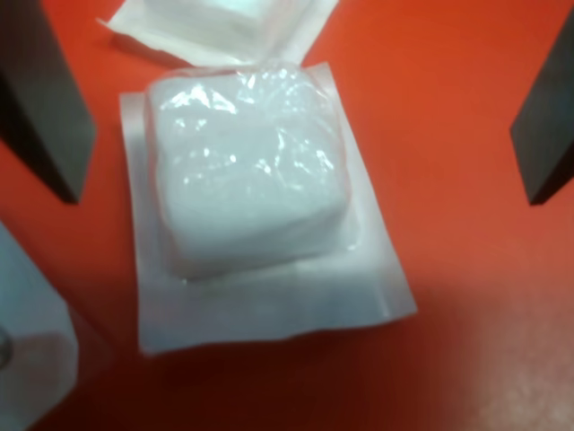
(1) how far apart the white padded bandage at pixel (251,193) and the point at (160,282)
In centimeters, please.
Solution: roughly 3.6 centimeters
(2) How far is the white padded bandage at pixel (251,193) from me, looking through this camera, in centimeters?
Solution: roughly 13.4 centimeters
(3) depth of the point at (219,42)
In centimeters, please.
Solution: roughly 18.8 centimeters
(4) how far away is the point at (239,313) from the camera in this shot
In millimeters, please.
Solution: roughly 141 millimeters
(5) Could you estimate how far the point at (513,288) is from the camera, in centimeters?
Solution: roughly 15.1 centimeters
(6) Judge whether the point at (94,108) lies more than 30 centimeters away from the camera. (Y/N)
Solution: N
